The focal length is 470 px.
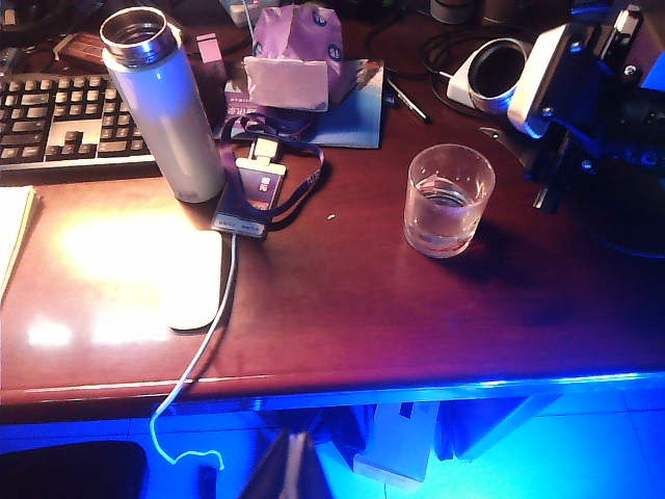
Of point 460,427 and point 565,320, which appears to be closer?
point 565,320

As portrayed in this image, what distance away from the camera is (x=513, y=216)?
0.523 metres

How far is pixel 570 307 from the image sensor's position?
0.466 meters

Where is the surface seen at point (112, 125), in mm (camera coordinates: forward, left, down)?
(572, 276, -151)

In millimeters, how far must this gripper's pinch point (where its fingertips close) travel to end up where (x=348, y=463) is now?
1242

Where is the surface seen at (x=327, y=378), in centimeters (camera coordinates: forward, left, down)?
(43.6, 1.3, 11.9)

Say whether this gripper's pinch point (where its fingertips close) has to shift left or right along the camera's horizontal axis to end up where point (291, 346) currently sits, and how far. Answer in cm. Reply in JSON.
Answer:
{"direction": "left", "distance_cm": 3.9}

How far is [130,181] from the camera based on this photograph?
0.563 m

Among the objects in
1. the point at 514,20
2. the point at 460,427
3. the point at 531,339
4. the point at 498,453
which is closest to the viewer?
the point at 531,339

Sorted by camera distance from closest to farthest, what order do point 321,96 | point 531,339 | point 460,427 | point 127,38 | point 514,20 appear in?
point 127,38 → point 531,339 → point 321,96 → point 514,20 → point 460,427

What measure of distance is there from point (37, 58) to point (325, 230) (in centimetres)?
48.8

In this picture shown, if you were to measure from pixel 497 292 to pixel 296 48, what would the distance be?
13.80 inches

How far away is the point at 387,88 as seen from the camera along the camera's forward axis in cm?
62.8

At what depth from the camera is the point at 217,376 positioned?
0.439m

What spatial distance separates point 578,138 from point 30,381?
52.7cm

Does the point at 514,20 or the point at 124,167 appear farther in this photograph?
the point at 514,20

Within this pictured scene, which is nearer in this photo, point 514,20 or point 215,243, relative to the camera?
point 215,243

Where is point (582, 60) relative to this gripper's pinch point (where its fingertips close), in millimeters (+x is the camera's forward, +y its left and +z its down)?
(241, -180, -172)

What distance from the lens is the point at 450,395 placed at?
1.485ft

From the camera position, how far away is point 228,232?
1.688 feet

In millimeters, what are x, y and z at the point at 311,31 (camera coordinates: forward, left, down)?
(577, 37, -267)

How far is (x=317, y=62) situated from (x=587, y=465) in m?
1.237

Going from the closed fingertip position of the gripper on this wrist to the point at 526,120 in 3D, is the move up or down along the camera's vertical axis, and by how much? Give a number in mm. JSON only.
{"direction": "up", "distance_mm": 132}

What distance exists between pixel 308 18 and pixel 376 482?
1.108 metres

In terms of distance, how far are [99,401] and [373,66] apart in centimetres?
50.8

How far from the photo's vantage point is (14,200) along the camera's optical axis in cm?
53.6

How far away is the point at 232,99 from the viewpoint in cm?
62.0
